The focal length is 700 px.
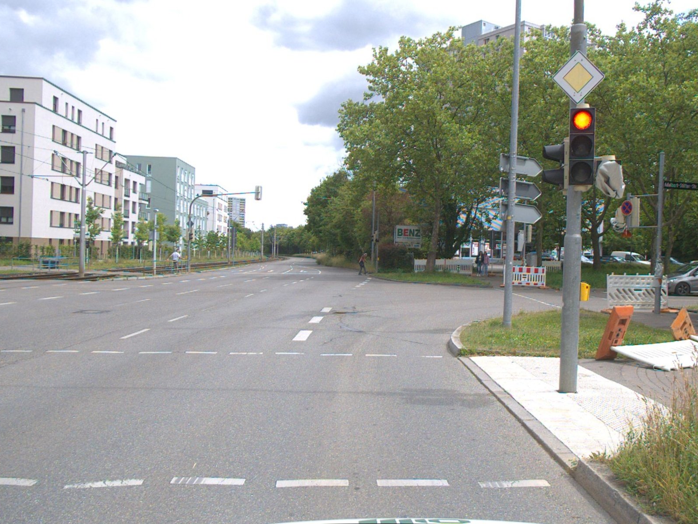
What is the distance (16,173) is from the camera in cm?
7133

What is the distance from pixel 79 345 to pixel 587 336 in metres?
8.73

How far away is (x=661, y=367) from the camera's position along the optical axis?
32.4 ft

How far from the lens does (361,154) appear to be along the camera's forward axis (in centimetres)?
4252

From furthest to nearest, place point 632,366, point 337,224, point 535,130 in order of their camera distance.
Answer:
point 337,224 > point 535,130 > point 632,366

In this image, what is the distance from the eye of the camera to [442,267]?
1936 inches

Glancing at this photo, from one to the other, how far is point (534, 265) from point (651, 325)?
27.1 m

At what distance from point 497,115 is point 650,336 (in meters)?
32.5

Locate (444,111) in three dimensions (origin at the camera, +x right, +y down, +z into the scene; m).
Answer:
(5.69, -8.56, 41.79)

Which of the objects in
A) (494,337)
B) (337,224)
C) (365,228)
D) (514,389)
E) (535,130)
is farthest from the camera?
(337,224)

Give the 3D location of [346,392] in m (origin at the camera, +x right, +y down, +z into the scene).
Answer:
(-0.03, 1.42, 8.11)

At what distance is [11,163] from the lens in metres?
71.5

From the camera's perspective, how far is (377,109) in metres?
43.6

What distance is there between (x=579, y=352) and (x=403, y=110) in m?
37.2

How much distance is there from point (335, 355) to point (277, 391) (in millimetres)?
2850

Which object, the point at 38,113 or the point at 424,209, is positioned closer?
the point at 424,209

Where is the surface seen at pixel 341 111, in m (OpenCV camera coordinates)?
(-0.46, -9.10, 44.81)

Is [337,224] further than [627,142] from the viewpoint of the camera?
Yes

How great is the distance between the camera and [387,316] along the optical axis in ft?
57.4

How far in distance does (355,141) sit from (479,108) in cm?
899

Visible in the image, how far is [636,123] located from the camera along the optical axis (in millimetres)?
37710

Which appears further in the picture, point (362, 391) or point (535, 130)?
point (535, 130)

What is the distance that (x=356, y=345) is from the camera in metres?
12.0
